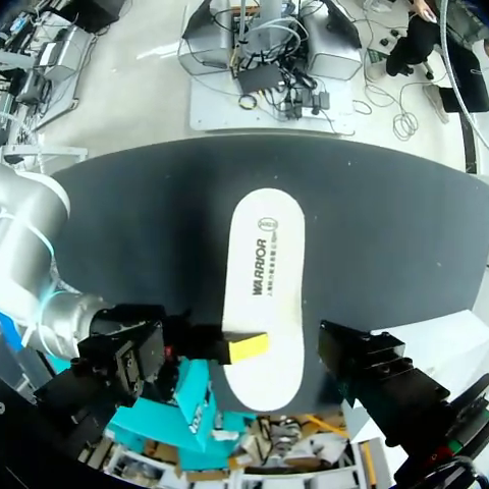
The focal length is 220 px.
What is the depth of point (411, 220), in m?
0.302
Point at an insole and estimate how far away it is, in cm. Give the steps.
Position in the image: (264, 276)
Edge pixels: (224, 299), (301, 300)
Span in pixels = √((301 - 224)² + (300 - 299)²) = 77 px
Actual span ≈ 7.0 cm
Depth = focal length · actual span / span in pixels = 220 · 7.0 / 77 = 20.0 cm
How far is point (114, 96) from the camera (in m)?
0.927
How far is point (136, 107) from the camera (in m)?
0.947
